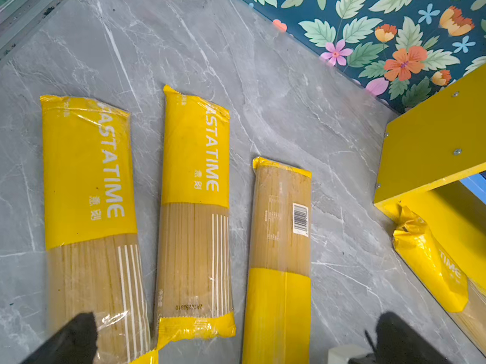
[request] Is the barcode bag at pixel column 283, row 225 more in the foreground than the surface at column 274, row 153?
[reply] yes
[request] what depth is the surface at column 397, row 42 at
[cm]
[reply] I'd say 55.7 cm.
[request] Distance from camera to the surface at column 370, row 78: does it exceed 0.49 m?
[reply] yes
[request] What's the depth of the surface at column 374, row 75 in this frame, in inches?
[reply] It's 24.5 in away.
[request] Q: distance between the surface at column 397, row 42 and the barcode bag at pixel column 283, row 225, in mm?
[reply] I'd say 447 mm.
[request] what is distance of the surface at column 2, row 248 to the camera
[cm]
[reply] It's 25.5 cm away.
